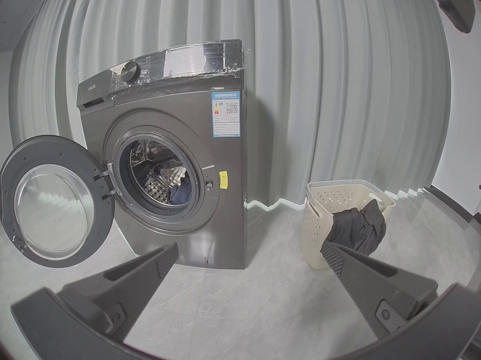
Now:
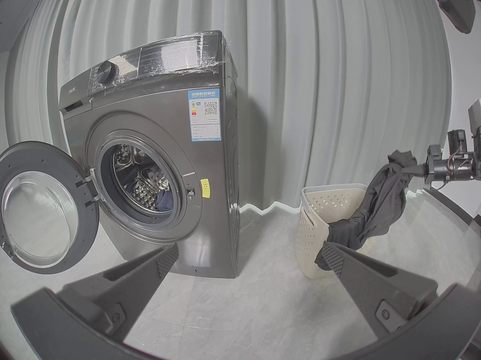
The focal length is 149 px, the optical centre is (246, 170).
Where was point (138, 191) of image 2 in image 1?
[150, 187]
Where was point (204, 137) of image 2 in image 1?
[225, 134]
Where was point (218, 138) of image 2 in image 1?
[237, 134]
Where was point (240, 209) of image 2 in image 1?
[247, 205]
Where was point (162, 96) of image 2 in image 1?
[186, 96]
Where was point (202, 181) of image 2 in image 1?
[221, 173]
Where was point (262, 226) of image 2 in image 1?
[268, 221]
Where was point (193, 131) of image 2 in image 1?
[214, 128]
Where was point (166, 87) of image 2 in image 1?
[191, 88]
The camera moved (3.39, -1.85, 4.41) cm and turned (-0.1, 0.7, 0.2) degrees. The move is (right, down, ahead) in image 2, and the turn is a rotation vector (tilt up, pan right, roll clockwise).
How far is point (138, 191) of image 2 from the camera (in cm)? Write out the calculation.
Match in image 1: (150, 187)
Lens distortion: too large to triangulate
Depth ≈ 63.5 cm
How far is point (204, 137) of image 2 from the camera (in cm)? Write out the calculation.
Match in image 1: (225, 134)
Lens distortion: small
Corrected for the turn = (225, 134) rotated by (0.1, -0.7, -0.2) degrees = (223, 134)
Parallax in x = 223 - 204 = 19 px
Pixels from centre = 223 - 246 = -23 px
Depth = (focal length · move right - pixels from centre · move ahead) / parallax = (149 · 3.39 - (-23) · 4.41) / 19 = (505.11 - (-101.43)) / 19 = 606.54 / 19 = 31.9 cm
